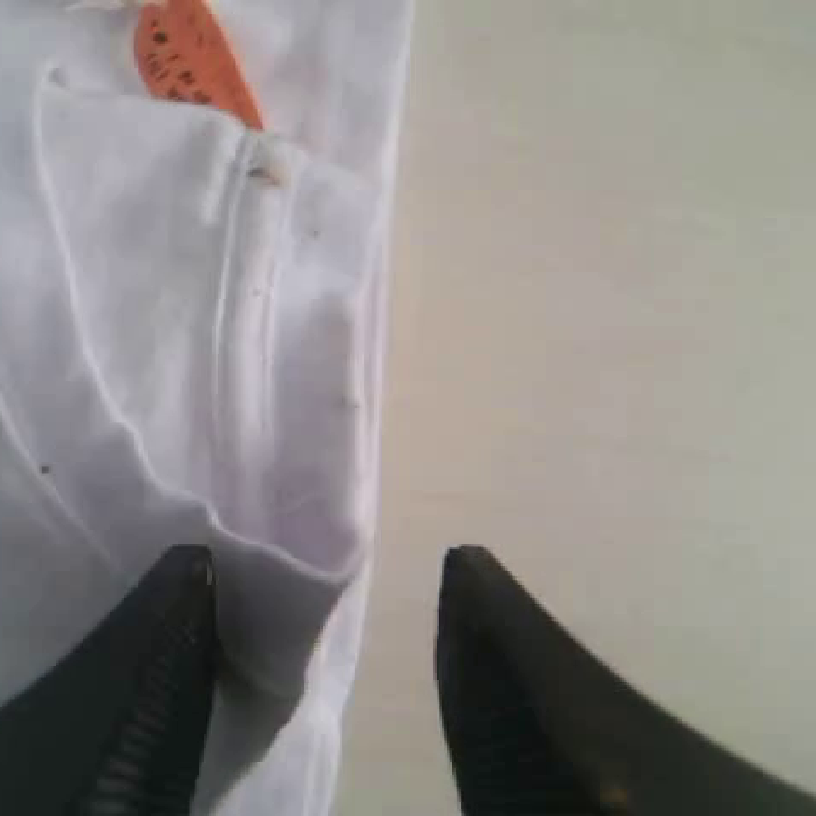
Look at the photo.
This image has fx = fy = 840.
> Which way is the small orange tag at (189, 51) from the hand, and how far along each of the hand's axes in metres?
0.026 metres to the left; 0.074 metres up; 0.078 metres forward
